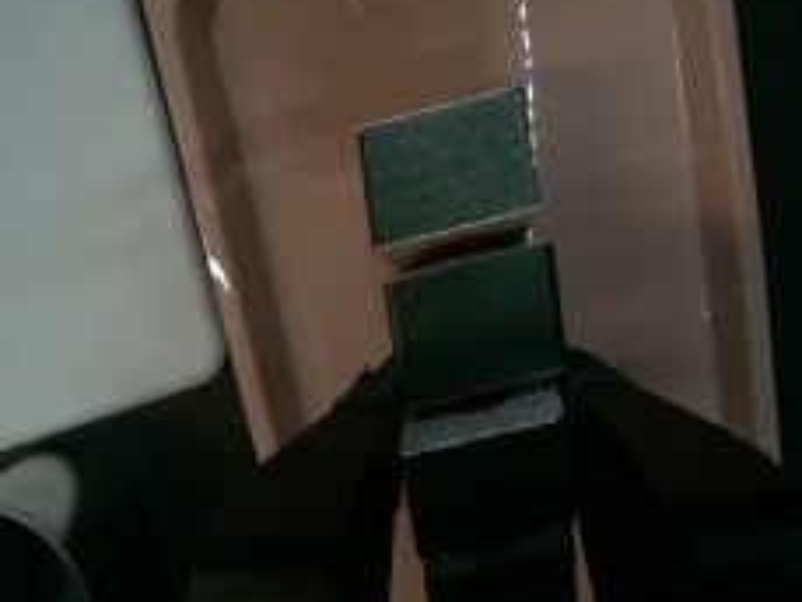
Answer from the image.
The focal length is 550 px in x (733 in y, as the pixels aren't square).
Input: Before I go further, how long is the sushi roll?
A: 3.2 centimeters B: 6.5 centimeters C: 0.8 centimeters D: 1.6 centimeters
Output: A: 3.2 centimeters
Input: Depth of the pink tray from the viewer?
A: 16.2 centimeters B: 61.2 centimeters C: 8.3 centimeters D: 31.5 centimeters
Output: A: 16.2 centimeters
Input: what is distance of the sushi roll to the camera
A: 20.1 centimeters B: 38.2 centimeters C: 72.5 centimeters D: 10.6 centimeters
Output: D: 10.6 centimeters
